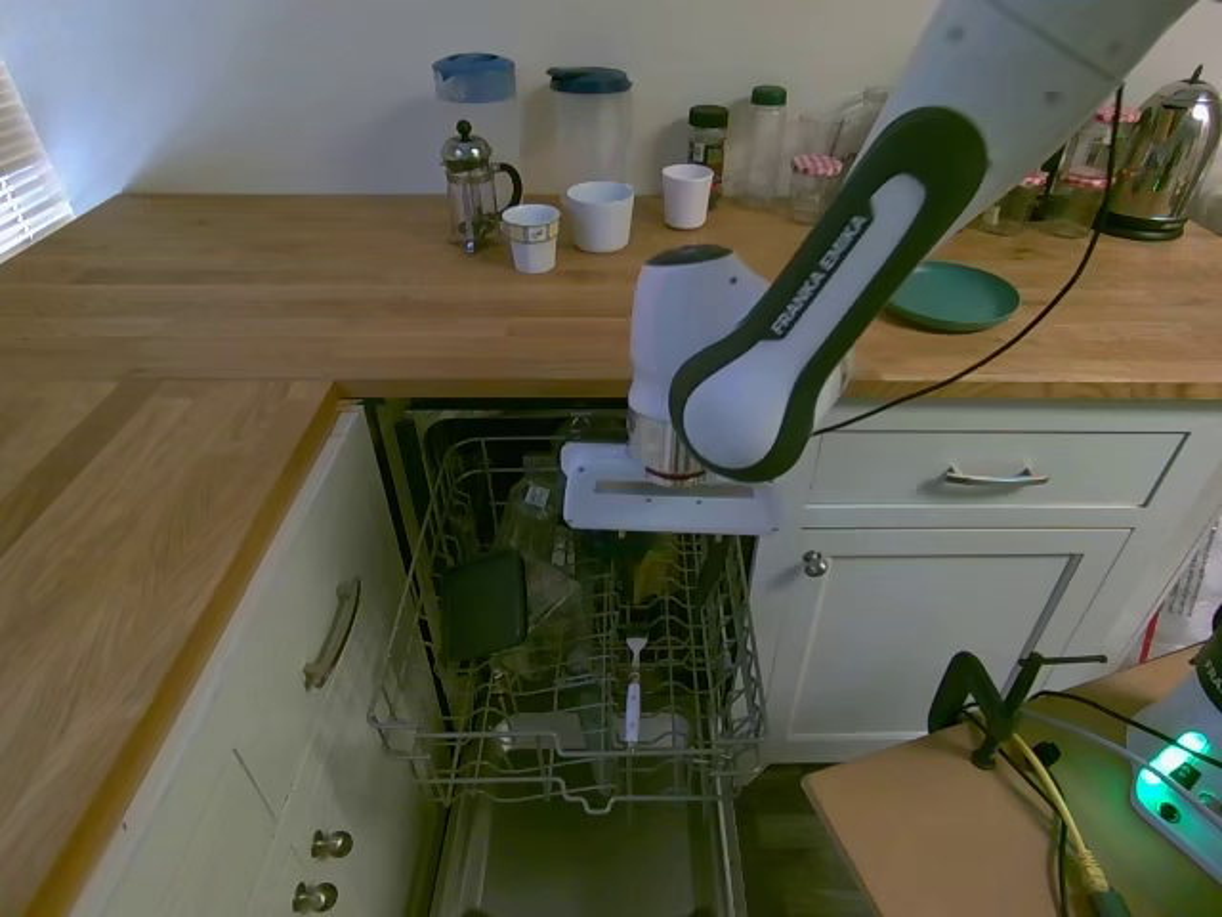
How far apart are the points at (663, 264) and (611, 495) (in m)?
0.212
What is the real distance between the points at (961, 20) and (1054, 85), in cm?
6.2
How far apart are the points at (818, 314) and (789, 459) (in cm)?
9.6
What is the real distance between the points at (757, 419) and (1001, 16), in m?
0.251
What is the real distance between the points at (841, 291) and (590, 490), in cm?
30.2
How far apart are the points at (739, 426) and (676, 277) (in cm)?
14.1
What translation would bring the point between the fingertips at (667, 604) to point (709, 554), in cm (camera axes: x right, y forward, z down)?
3.6, -4.5, -5.5
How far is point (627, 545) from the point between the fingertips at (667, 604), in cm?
8.7
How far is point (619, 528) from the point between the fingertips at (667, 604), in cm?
10.7
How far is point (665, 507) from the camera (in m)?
0.672
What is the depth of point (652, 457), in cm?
62.7
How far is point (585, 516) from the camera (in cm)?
68.3
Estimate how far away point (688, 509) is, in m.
0.671
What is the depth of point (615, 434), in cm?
65.8
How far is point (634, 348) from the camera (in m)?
0.600
